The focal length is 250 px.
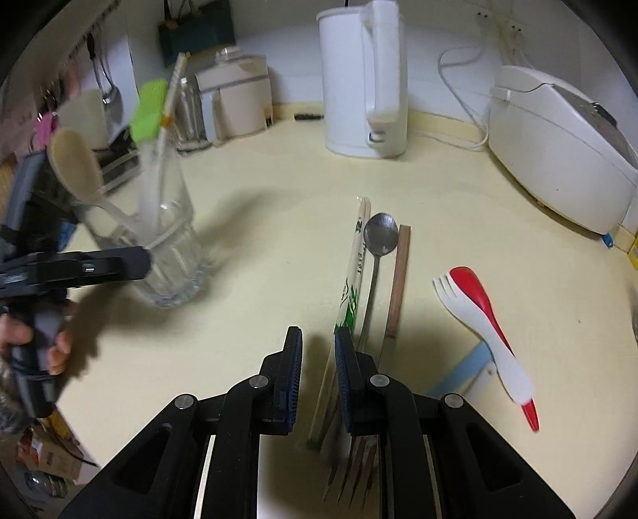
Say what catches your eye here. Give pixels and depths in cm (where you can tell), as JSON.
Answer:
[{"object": "red spoon", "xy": [475, 296], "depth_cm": 15.8}, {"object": "metal spoon", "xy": [381, 236], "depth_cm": 20.1}, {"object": "metal fork", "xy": [397, 289], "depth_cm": 17.2}, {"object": "white spork", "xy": [479, 331], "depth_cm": 13.8}, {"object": "rice cooker", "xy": [558, 148]}, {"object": "white kettle", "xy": [363, 80], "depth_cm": 25.0}]

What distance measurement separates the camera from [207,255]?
0.702ft

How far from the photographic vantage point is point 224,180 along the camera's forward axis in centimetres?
32.5

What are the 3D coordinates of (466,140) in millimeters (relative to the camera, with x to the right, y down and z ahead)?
(352, -307, 432)

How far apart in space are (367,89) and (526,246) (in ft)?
0.91

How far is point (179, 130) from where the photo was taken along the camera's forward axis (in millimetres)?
461

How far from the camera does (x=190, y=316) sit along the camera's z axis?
0.17 m

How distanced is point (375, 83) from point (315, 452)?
1.112 feet

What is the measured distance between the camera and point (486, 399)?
10.7 centimetres

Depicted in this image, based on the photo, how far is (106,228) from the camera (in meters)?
0.28

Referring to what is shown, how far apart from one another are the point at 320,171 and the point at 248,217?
0.13 m

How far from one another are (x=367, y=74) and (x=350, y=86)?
0.03 meters

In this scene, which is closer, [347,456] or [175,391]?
[347,456]

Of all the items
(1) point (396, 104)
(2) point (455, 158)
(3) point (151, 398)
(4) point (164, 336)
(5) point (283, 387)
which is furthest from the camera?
(2) point (455, 158)

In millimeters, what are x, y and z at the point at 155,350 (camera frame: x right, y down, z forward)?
(-117, 57, 146)

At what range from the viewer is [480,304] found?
0.499 ft

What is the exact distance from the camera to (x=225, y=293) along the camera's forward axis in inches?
7.11

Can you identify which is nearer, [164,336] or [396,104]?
[164,336]
